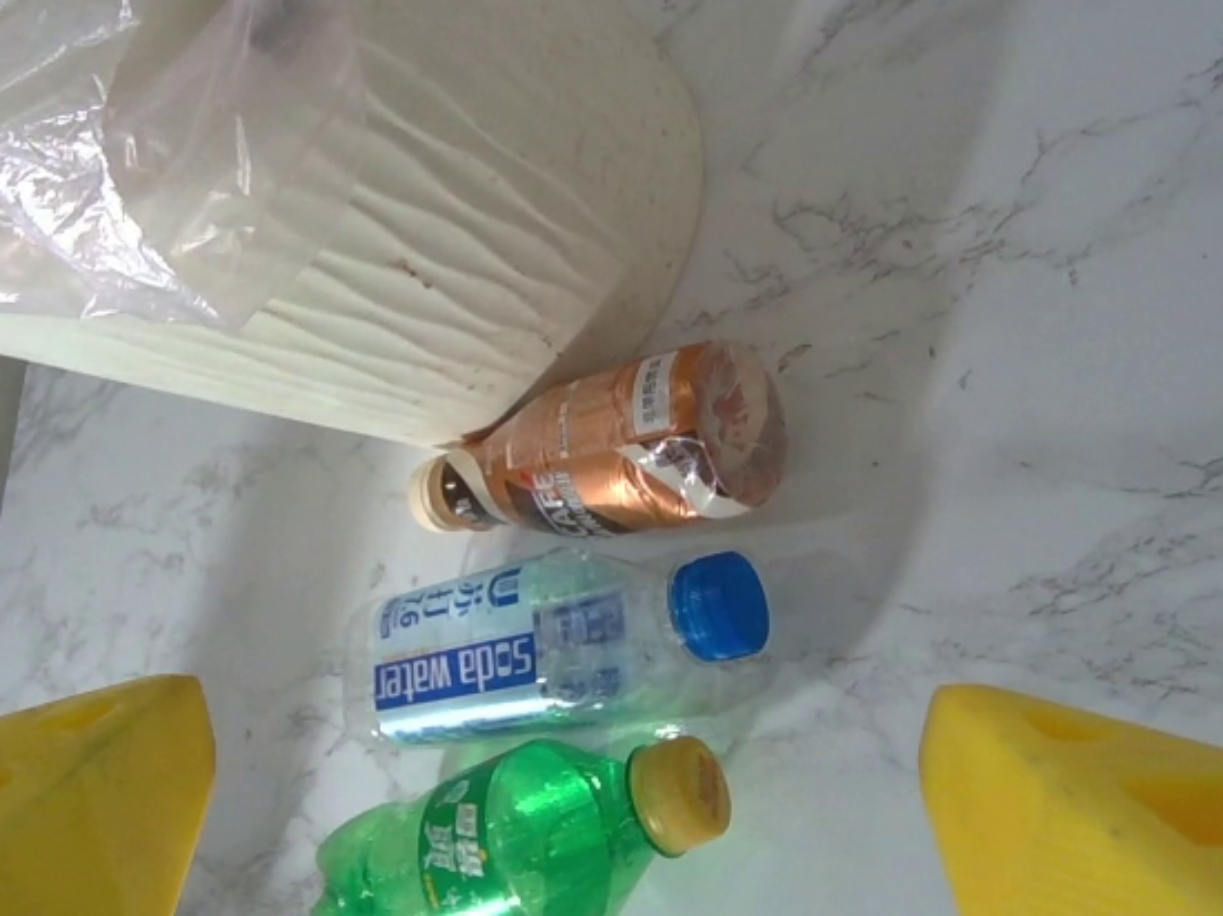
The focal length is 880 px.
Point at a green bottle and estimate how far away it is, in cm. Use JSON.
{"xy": [519, 828], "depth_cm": 26.7}
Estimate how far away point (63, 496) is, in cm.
65.6
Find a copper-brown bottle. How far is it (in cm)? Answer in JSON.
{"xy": [619, 439], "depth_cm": 27.8}
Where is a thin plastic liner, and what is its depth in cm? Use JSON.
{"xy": [118, 92], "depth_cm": 16.1}
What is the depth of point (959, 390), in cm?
27.7
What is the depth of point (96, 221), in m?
0.180
